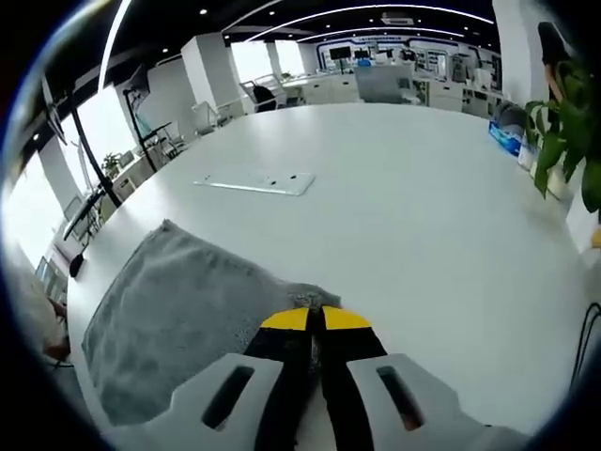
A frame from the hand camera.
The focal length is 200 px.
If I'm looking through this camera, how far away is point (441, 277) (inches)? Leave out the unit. 5.8
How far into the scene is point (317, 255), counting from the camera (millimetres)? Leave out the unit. 196
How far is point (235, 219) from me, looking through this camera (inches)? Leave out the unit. 10.4
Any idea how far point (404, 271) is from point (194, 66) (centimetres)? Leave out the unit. 501.2
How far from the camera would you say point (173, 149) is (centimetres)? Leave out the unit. 208.0
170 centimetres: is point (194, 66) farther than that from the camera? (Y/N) Y
